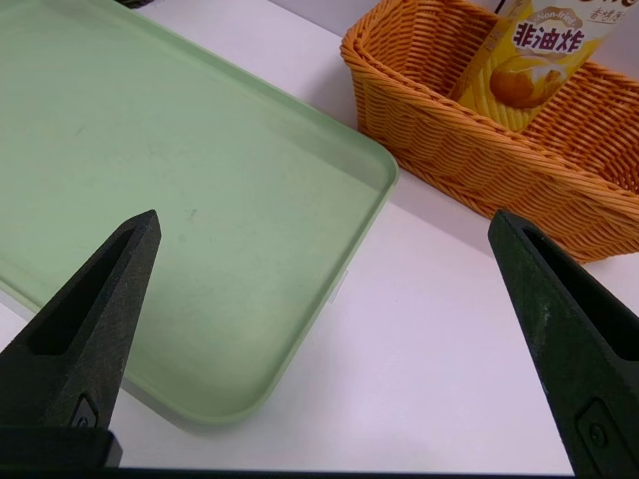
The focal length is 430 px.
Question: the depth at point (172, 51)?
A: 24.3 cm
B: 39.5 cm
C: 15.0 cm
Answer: B

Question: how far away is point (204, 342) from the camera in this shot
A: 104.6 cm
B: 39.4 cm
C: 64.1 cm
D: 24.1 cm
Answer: D

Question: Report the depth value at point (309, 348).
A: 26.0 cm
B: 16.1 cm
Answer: A

